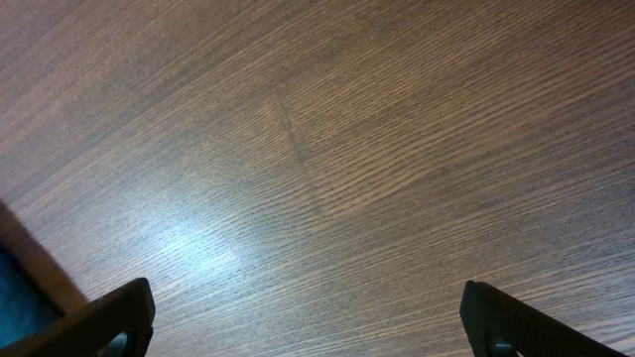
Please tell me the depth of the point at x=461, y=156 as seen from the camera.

The camera is 19.4 centimetres from the point at x=461, y=156.

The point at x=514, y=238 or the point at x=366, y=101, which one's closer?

The point at x=514, y=238.

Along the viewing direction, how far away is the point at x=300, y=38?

Close to 22.9 centimetres.

